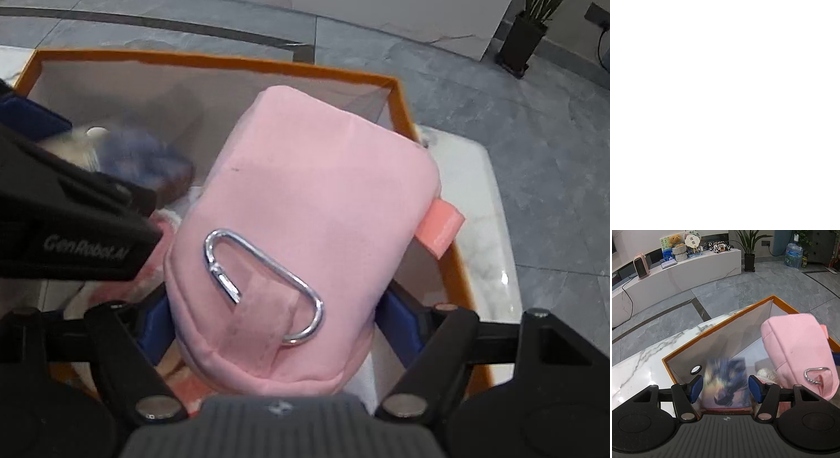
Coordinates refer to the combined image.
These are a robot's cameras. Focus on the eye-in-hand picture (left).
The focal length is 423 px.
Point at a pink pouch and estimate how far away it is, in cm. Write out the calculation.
Location: (306, 223)
Edges: (191, 207), (380, 297)
Size in the image = sqrt((380 - 191)**2 + (297 - 207)**2) = 209 px
Physical size ~ 6.5 cm
Distance = focal length * physical size / size in the image = 423 * 6.5 / 209 = 13.2 cm
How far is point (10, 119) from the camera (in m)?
0.15
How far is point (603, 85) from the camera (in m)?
1.61
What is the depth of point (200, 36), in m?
1.14
